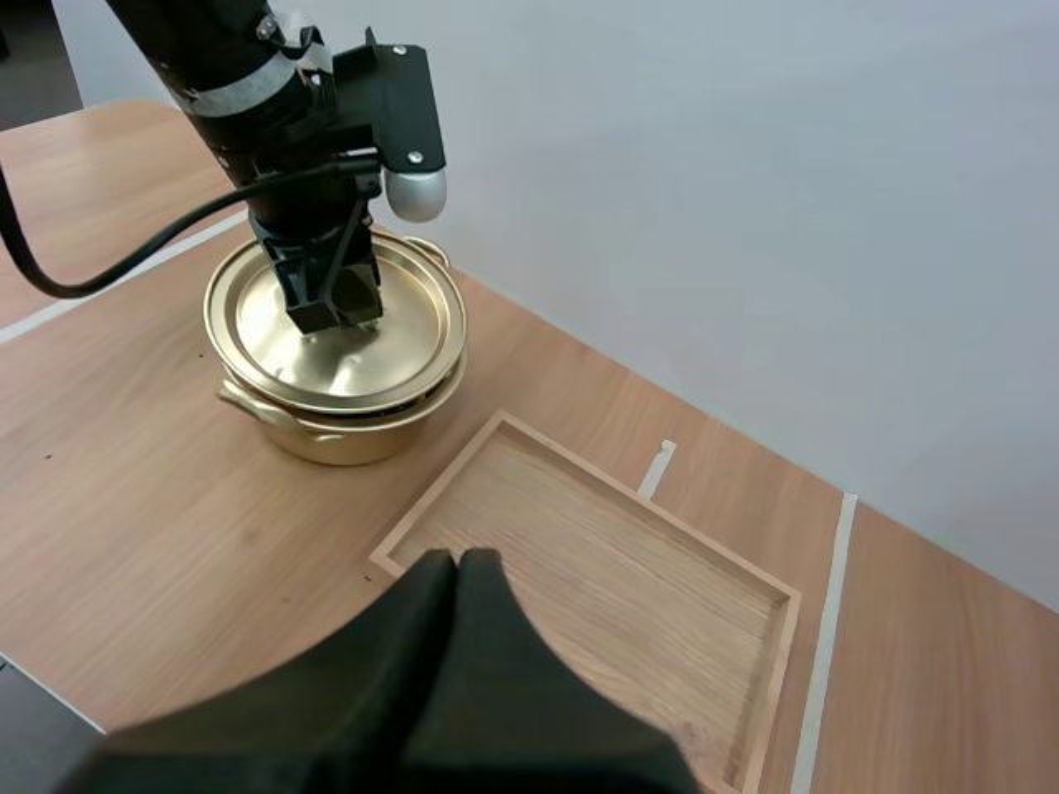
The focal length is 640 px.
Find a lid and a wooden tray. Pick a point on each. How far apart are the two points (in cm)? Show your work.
Lid: at (369, 368), depth ~ 41.8 cm
Wooden tray: at (667, 621), depth ~ 43.1 cm
Difference in the image plane ~ 26.0 cm
Depth difference = 43.1 - 41.8 = 1.3 cm
Total distance = sqrt(difference in the image plane**2 + depth difference**2) = sqrt(26.0**2 + 1.3**2) = 26.0 cm
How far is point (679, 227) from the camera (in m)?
0.497
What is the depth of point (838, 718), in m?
0.425
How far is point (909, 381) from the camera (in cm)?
48.2
